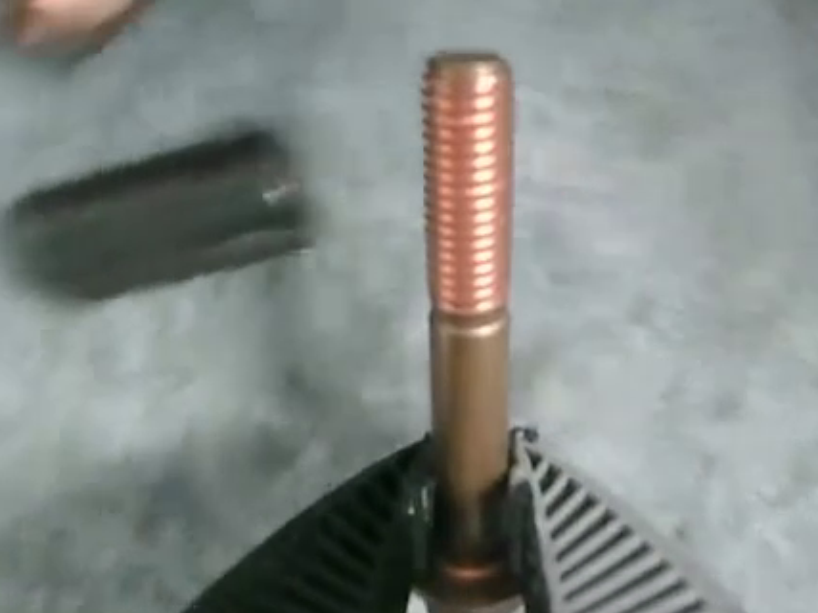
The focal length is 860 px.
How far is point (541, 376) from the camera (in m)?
0.149
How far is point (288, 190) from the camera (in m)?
0.127
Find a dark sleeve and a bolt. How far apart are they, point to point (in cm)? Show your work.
Dark sleeve: at (154, 213), depth ≈ 12.5 cm
Bolt: at (466, 251), depth ≈ 10.3 cm
Gap in the image plane ≈ 4.7 cm
Depth gap = 12.5 - 10.3 = 2.2 cm
Total distance = √(gap in the image plane² + depth gap²) = √(4.7² + 2.2²) = 5.2 cm
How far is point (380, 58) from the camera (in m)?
0.121
